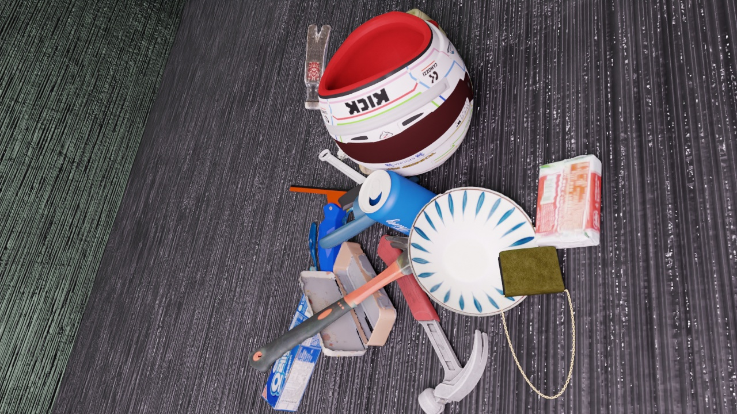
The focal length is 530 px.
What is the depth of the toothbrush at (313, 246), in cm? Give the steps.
Edges: (312, 222), (313, 269)
Physical size across the view ≈ 9.9 cm
Size in pixels = √((313 - 312)² + (269 - 222)²) = 47 px
Distance from the camera = focal length · physical size / size in pixels = 530 · 9.9 / 47 = 111.6 cm
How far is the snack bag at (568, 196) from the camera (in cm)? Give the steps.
Edges: (568, 158), (568, 248)
Physical size across the view ≈ 11.5 cm
Size in pixels = 248 - 158 = 90 px
Distance from the camera = focal length · physical size / size in pixels = 530 · 11.5 / 90 = 67.7 cm
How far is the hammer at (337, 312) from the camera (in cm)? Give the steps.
Edges: (252, 366), (409, 261)
Physical size across the view ≈ 29.7 cm
Size in pixels = √((409 - 252)² + (366 - 261)²) = 189 px
Distance from the camera = focal length · physical size / size in pixels = 530 · 29.7 / 189 = 83.3 cm
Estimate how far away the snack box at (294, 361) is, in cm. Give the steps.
Edges: (311, 312), (272, 408)
Physical size across the view ≈ 19.4 cm
Size in pixels = √((311 - 272)² + (408 - 312)²) = 104 px
Distance from the camera = focal length · physical size / size in pixels = 530 · 19.4 / 104 = 98.9 cm
